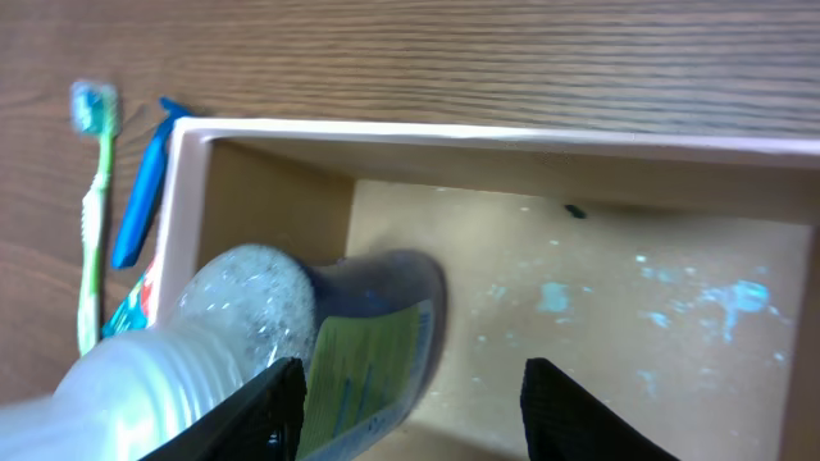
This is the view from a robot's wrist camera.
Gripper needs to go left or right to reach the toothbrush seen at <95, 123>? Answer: left
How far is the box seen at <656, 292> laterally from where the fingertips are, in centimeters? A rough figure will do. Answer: 9 cm to the right
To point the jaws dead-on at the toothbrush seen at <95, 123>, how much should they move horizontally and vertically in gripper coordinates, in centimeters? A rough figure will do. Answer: 21 cm to the left, 2 cm up
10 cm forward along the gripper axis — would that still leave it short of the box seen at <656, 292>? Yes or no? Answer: no
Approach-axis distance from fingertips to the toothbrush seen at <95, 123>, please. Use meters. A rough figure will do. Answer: 0.20 m
